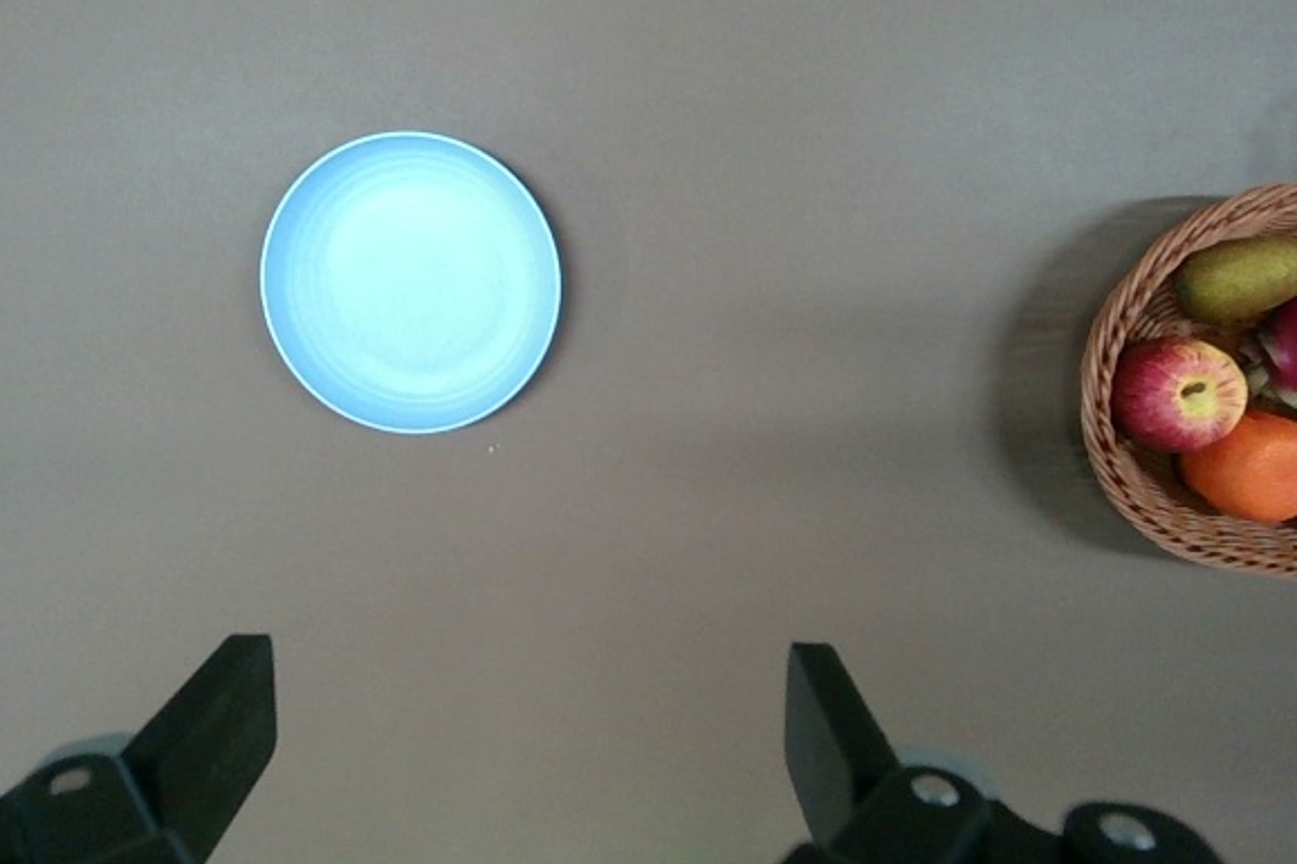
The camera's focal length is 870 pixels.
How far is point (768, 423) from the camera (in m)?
0.60
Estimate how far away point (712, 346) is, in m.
0.60
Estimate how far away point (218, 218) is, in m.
0.59
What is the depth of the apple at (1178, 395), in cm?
52.8
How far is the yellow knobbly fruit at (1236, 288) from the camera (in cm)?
52.6
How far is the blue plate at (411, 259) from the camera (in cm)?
57.0
